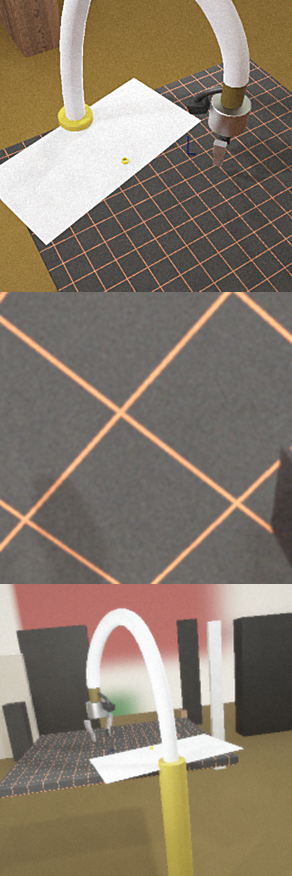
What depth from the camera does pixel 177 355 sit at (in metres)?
0.164

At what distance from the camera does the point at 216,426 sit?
0.173 meters

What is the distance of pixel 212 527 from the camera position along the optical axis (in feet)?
0.612

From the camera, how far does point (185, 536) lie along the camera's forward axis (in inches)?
7.38

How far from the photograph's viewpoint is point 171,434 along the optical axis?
17.4cm
